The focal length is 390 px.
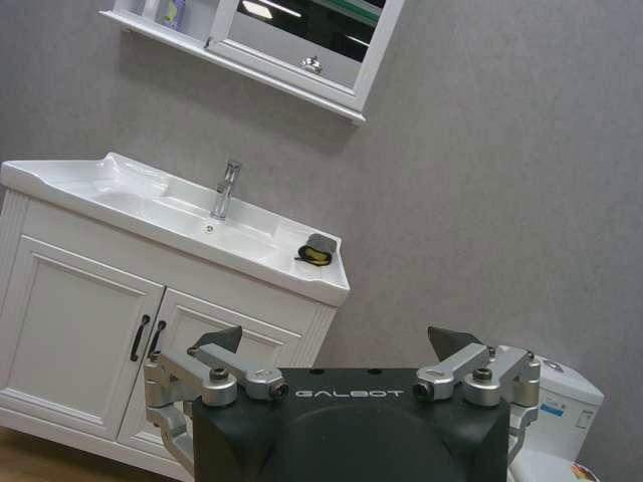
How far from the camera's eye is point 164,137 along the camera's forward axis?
1236mm

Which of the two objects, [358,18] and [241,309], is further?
[358,18]

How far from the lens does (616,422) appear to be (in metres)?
1.403

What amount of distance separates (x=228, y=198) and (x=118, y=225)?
17.19 inches

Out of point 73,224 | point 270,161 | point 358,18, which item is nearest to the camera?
point 73,224

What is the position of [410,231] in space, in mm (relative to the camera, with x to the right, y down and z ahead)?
(313, -40, 1294)

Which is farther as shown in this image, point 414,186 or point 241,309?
point 414,186

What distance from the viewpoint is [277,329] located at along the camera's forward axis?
86.6 cm

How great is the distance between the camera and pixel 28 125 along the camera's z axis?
1233 mm

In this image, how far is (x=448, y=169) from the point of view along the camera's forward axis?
124.1 cm

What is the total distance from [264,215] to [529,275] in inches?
35.76

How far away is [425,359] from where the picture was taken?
1.396m

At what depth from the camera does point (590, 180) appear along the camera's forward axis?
1225 millimetres

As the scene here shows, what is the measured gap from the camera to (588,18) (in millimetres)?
1122

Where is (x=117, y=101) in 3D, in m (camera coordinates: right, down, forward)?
(-0.622, -0.444, 1.215)

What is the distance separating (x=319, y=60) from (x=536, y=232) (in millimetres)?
876

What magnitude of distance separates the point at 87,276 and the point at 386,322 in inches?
36.70

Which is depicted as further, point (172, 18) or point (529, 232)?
point (529, 232)

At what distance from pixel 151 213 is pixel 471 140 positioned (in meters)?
0.997

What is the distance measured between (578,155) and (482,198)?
31.6cm

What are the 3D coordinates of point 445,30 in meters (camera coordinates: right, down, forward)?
(0.382, -0.628, 1.141)

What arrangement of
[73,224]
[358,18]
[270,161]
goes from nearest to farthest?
[73,224]
[358,18]
[270,161]

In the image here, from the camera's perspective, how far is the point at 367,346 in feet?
4.561
